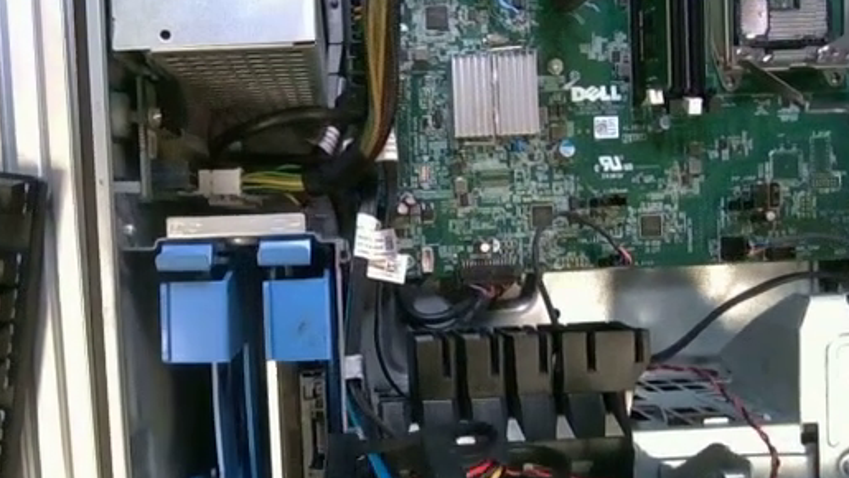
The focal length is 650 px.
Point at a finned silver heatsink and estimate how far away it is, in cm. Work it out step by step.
Position in the image: (493, 83)
Endpoints: (451, 96), (537, 90)
Size in pixels = √((537 - 451)² + (96 - 90)²) = 86 px
Actual size ≈ 4.3 cm
Depth = focal length · actual size / size in pixels = 650 · 4.3 / 86 = 32.5 cm
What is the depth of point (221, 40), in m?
0.197
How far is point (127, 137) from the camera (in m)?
0.211
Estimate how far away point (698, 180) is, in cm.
34.5
